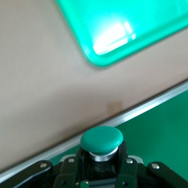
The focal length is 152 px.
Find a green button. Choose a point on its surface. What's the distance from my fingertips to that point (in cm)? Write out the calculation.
Where the fingertips would meet: at (105, 149), depth ≈ 16.4 cm
Green button: at (102, 139), depth ≈ 13.4 cm
Ahead = object depth − fingertip depth = 13.4 − 16.4 = -3.0 cm
Right of the fingertips ≈ 0.0 cm
Down from the fingertips ≈ -2.0 cm
Distance = √(ahead² + right² + down²) = √((-3.0)² + 0.0² + (-2.0)²) = 3.6 cm
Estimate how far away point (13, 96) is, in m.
0.240
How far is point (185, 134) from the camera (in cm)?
21.6
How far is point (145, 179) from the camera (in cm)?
10.4
